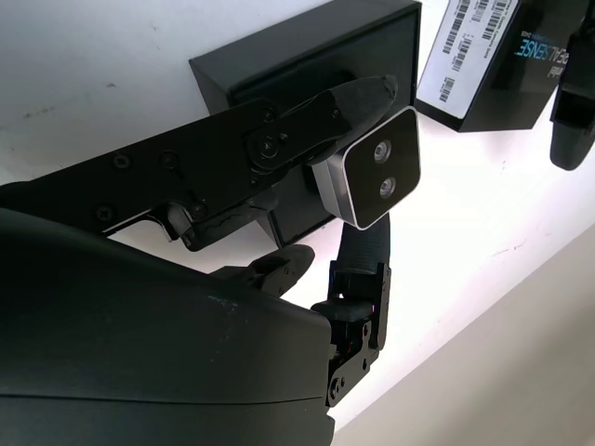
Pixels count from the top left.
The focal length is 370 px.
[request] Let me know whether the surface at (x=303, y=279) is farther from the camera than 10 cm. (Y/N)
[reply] Y.
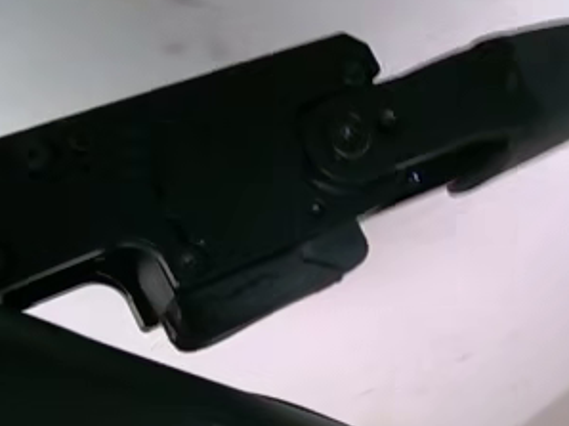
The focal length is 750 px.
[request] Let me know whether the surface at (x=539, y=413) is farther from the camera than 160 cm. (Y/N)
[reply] N.
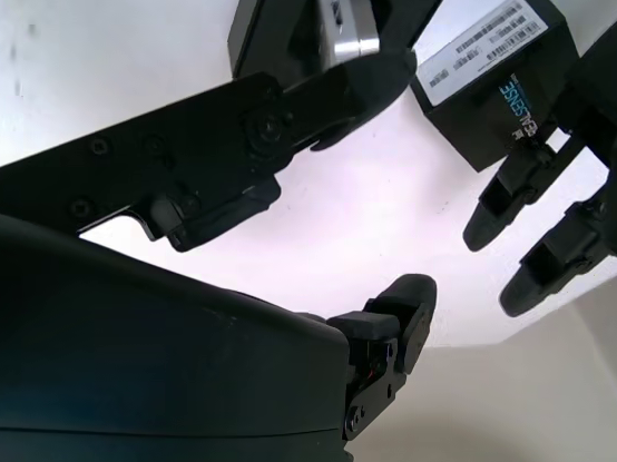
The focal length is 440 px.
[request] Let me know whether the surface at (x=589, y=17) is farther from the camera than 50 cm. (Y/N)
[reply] N.
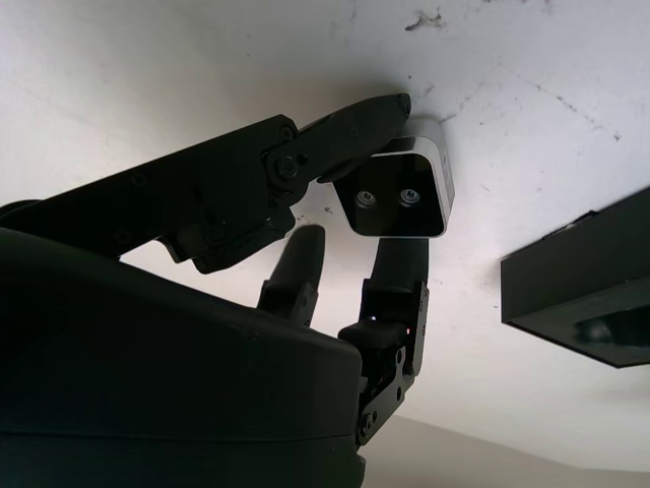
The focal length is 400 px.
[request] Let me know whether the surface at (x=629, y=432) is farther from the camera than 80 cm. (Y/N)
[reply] N.
